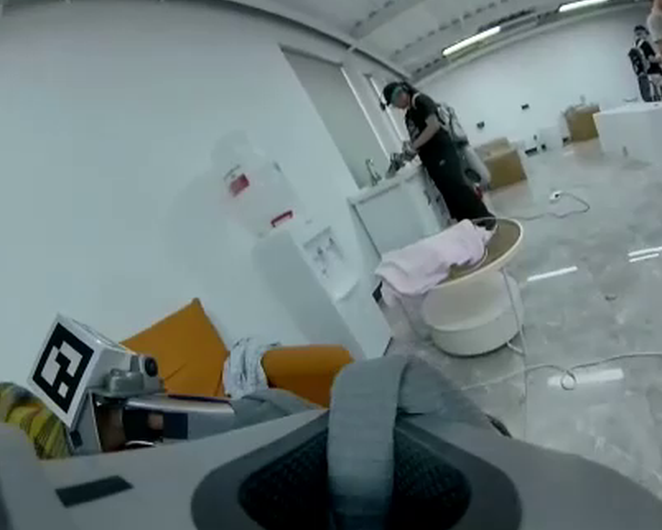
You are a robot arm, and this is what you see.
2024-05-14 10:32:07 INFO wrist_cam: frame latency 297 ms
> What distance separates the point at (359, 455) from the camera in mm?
76
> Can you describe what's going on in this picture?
The tilted view shows a bright white room with a shiny floor, where a person in dark clothes and a cap stands at a counter. Nearer the camera are orange cushioned seating, a round table with a pink cloth on it and a box with a black-and-white square marker. Cardboard boxes and another person are visible towards the back.
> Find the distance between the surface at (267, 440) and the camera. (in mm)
70
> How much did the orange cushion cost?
Can't tell from the photo.
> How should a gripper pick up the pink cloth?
Pinch a loose fold of it and lift slowly so that it doesn't snag or drag anything along.
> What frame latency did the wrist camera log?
The logged frame latency was 297 ms.
